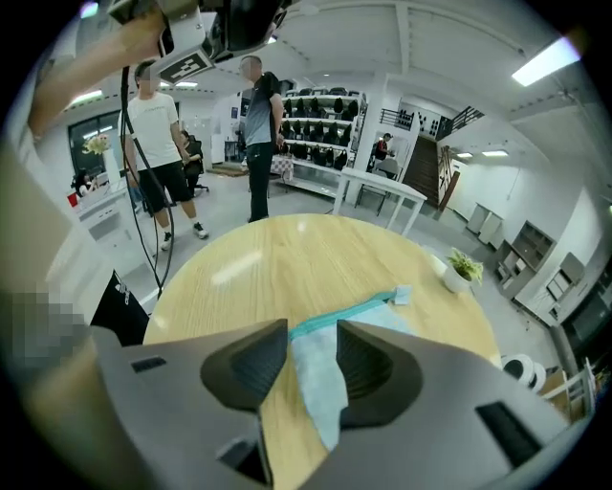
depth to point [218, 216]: 72.4 inches.
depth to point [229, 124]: 137.0 inches.
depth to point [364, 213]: 102.1 inches.
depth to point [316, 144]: 87.1 inches.
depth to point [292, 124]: 87.9 inches.
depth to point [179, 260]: 45.3 inches.
